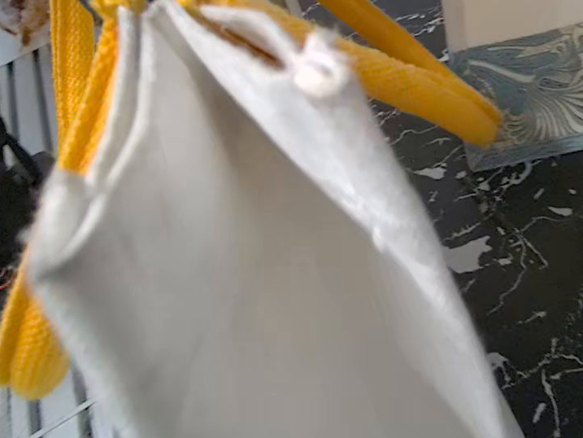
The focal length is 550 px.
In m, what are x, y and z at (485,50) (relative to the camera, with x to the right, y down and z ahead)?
(0.121, -0.099, 0.321)

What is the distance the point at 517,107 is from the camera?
347 mm

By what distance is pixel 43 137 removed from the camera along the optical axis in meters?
0.612

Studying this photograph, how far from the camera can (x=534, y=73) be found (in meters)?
0.325

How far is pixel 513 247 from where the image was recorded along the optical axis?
334 millimetres

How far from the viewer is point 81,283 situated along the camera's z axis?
77 mm

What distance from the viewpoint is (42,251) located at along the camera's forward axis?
7.7 centimetres

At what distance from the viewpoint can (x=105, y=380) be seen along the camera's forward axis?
0.079 metres

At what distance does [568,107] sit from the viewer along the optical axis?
1.107ft

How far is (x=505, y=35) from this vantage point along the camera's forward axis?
30.8cm

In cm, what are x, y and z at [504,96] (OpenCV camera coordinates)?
(14.4, -7.7, 34.4)
